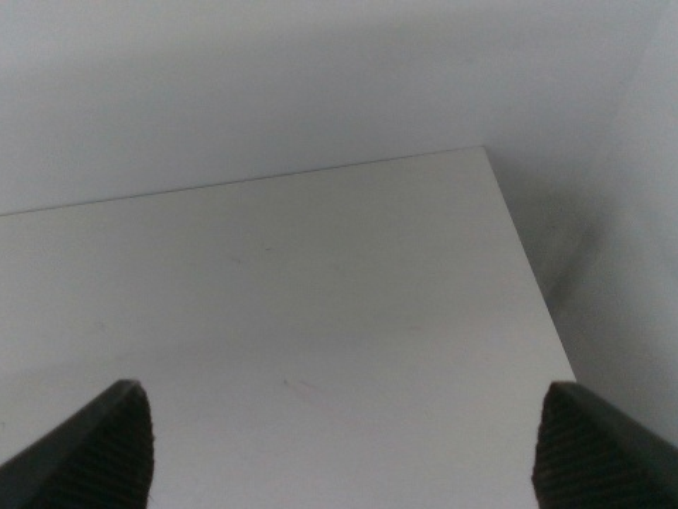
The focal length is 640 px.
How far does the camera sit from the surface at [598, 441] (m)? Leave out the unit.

0.097

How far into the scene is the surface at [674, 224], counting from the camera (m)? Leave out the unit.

0.594

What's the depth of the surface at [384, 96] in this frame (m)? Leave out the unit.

0.591

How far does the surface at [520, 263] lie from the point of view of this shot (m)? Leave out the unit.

0.584

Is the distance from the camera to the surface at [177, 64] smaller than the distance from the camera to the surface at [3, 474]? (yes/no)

No

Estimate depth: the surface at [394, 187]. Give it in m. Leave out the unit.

0.635

